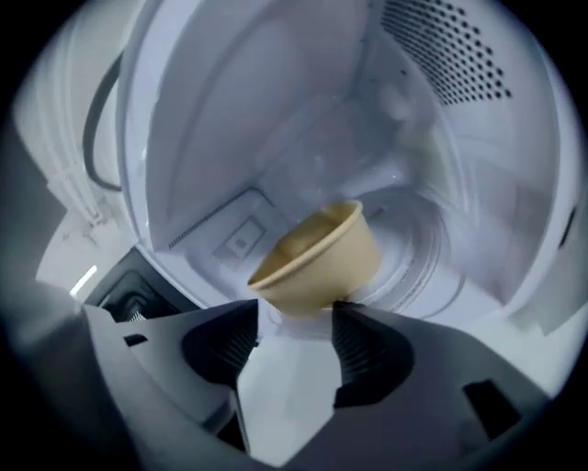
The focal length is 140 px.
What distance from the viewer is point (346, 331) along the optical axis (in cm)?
6.9

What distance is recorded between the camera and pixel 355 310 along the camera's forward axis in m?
0.07

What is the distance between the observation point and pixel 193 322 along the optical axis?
0.159 feet

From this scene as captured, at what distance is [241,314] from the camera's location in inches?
2.79

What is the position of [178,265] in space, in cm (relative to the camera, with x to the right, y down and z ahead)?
(-16.3, 4.5, 15.9)

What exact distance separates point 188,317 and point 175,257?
0.16 meters

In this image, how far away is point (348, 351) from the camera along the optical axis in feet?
0.21

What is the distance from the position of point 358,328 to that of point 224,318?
0.07 m

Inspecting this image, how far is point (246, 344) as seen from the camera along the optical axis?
0.241ft

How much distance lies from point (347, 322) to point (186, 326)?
8.2cm

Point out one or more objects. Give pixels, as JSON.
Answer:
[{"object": "microwave", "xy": [477, 165]}]

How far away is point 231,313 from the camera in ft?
0.22

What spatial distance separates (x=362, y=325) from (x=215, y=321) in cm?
7.1

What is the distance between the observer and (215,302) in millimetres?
181

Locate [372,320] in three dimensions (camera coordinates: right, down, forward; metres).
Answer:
(0.038, 0.043, 0.056)
